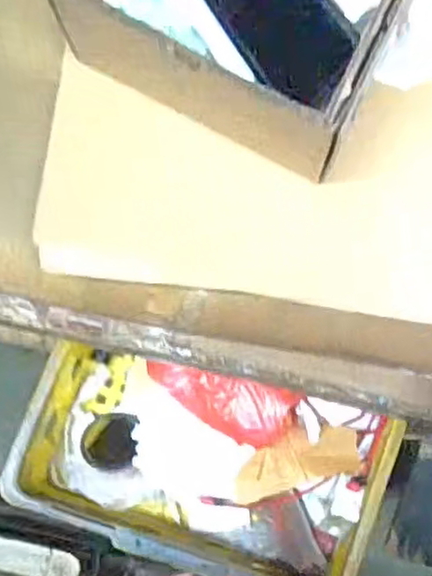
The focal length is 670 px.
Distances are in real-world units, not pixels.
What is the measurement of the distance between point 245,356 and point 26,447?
9.72 inches

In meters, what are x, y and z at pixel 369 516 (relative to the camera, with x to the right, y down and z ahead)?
(0.142, 0.212, 0.584)

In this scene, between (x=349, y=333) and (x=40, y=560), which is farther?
(x=40, y=560)

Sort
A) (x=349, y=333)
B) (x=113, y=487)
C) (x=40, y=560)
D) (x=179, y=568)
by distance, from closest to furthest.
(x=349, y=333), (x=179, y=568), (x=113, y=487), (x=40, y=560)

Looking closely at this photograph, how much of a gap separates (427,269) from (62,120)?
0.941 ft

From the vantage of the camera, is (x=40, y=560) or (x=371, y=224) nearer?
(x=371, y=224)

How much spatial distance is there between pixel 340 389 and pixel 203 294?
0.12 m

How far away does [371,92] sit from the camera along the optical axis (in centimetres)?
52.7

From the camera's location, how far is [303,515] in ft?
2.07

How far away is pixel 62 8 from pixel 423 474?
551 millimetres

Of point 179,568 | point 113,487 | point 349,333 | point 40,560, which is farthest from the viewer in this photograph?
point 40,560

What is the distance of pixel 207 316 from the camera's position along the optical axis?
1.653 ft

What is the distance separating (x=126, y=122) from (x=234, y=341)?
0.18m

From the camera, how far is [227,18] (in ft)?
1.65

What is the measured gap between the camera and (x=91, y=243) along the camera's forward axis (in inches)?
20.00

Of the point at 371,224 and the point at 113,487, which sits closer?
the point at 371,224

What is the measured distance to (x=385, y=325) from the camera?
1.628 feet

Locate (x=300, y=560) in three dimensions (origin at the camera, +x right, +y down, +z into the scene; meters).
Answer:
(0.082, 0.270, 0.625)

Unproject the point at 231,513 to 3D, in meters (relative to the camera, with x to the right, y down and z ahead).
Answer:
(0.015, 0.233, 0.666)

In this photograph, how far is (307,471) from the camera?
2.057ft

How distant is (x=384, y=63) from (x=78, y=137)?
0.766 ft

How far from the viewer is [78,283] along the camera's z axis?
1.667 ft

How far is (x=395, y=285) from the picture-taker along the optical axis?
51.0cm
